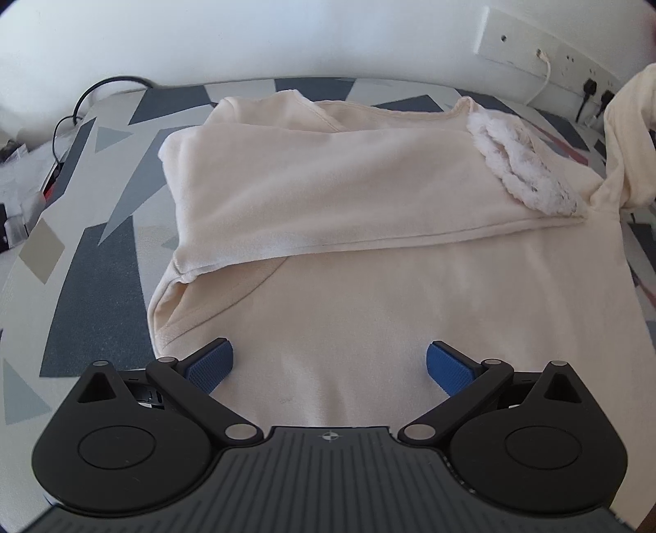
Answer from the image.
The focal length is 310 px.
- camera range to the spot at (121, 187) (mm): 227
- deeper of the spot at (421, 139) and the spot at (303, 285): spot at (421, 139)
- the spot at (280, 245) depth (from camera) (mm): 170
